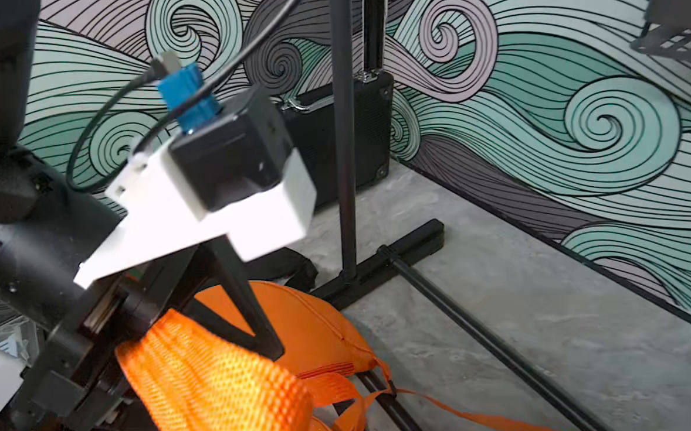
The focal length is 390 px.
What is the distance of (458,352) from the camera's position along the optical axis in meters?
0.572

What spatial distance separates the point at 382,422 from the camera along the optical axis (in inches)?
19.33

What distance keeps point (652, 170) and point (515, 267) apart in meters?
0.207

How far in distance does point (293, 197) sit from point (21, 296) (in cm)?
11.6

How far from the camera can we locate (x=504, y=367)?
22.03 inches

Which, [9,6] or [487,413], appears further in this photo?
[487,413]

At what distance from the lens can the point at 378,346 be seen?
0.574m

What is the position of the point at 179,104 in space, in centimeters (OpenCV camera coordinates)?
(-5.0, -3.1, 11.3)

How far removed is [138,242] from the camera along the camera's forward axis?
12.7cm

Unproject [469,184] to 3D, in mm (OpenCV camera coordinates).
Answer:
(230, -55, 830)

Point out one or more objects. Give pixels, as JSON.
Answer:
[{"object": "strap", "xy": [223, 412]}]

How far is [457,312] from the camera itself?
2.023 ft

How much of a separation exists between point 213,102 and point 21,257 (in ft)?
0.317

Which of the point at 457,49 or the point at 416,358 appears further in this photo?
the point at 457,49

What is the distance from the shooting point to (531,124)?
702 mm

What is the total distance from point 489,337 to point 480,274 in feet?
0.397

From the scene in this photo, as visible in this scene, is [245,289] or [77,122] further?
[77,122]

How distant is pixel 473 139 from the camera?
0.790m
